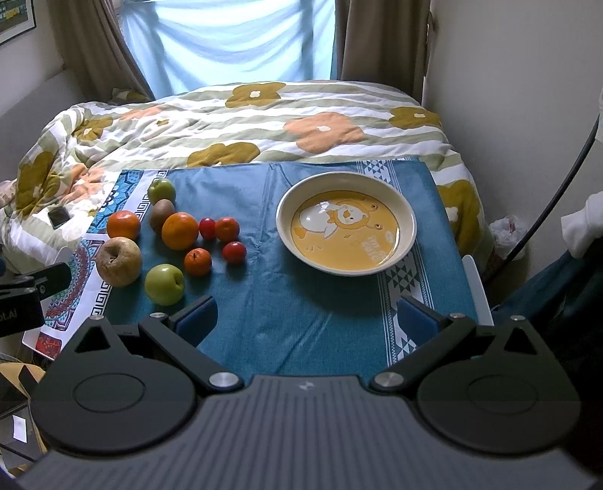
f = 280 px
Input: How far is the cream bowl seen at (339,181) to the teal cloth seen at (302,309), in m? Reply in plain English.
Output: Somewhere around 0.231 m.
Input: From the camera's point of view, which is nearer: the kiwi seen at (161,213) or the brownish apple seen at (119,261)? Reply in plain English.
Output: The brownish apple is nearer the lens.
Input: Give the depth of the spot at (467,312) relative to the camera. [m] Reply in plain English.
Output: Estimated at 0.313 m.
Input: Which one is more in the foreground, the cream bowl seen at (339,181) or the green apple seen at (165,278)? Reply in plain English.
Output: the green apple
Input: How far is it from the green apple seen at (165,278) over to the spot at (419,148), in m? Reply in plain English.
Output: Straight line: 0.862 m.
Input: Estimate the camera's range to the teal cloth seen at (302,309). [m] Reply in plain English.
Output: Roughly 0.340 m from the viewpoint.
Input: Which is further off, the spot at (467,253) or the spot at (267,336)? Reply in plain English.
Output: The spot at (467,253) is more distant.
